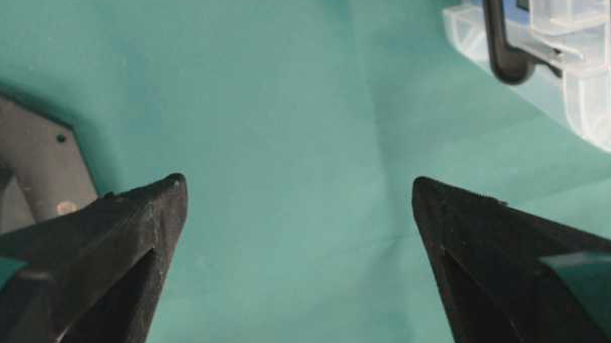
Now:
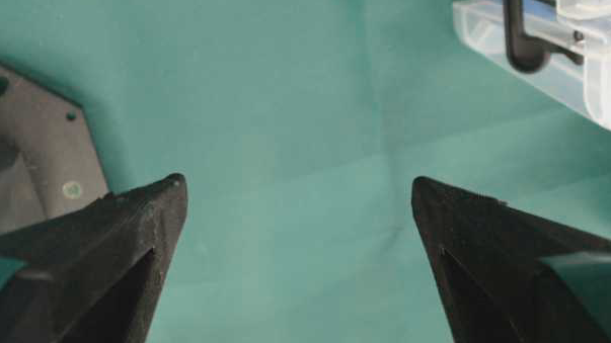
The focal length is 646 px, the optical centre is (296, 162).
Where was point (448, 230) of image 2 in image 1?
on the gripper
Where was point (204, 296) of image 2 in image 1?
[204, 308]
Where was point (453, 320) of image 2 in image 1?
on the gripper
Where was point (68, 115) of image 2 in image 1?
[58, 137]
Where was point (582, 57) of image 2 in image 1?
[561, 71]
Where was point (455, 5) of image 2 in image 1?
[445, 11]
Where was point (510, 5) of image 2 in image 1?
[491, 16]
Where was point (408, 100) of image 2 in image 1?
[402, 108]
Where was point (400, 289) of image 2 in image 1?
[403, 296]
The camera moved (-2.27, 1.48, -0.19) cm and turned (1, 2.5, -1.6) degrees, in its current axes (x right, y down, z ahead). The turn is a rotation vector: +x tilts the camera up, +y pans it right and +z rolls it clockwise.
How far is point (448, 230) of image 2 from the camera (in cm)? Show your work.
In image 1: it moves with the camera, so can't triangulate
Depth by eye ≈ 14.2 cm
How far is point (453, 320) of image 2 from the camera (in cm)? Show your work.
In image 1: it moves with the camera, so can't triangulate
Depth by eye ≈ 14.1 cm
